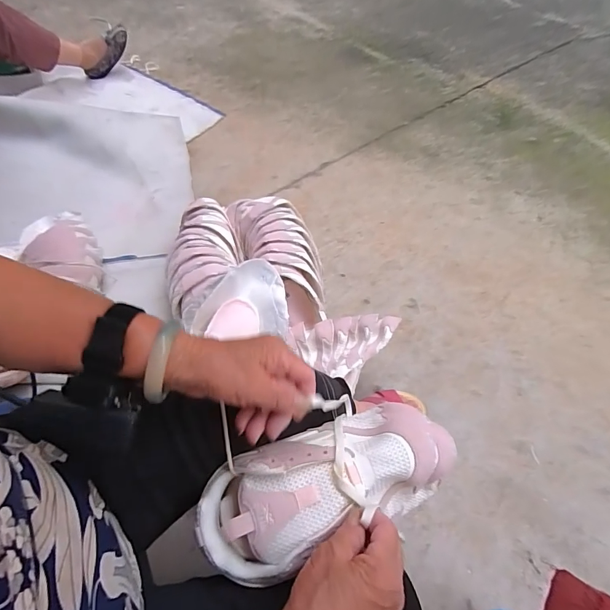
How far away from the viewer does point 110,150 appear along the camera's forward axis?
1174 millimetres

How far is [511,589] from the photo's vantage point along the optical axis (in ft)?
2.090

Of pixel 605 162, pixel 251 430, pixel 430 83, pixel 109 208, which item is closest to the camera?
pixel 251 430

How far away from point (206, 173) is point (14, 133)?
0.609 metres

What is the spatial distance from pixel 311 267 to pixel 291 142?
2.084ft

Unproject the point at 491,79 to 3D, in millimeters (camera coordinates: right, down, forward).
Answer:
(745, -902, 1561)

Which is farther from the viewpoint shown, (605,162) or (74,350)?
(605,162)

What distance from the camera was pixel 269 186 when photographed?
1.182 metres

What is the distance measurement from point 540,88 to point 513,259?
0.971 meters

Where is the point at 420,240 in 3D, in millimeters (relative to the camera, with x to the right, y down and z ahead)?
(316, -177, 1065)

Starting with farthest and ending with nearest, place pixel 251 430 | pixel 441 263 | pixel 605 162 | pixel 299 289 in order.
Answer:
pixel 605 162 → pixel 441 263 → pixel 299 289 → pixel 251 430

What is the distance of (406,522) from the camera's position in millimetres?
695

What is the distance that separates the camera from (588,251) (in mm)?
1060

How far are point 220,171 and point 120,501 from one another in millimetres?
1032

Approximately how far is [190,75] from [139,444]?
1522mm

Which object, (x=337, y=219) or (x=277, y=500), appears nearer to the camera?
(x=277, y=500)

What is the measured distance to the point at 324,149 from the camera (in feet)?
4.191

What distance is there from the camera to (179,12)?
1852 millimetres

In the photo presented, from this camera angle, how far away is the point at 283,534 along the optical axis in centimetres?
32.8

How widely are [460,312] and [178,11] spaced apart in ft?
6.374

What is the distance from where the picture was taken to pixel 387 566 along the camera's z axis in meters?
0.272

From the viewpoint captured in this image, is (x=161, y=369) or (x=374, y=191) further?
(x=374, y=191)

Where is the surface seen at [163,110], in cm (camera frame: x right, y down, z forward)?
(-48.6, -66.5, 134.1)
